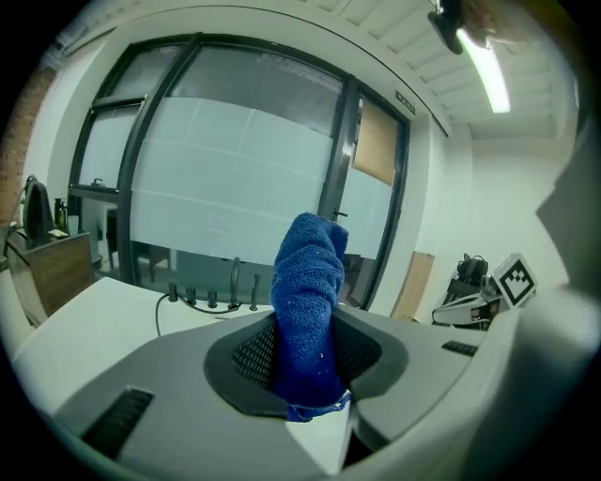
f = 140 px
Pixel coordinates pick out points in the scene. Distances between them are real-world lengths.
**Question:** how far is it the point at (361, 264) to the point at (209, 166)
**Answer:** 1.61 metres

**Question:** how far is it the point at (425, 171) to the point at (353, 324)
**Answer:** 1.81 metres

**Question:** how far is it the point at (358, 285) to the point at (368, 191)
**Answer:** 1.03 metres

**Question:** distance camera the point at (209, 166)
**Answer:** 0.82 metres

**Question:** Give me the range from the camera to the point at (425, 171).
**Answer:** 1.11 metres

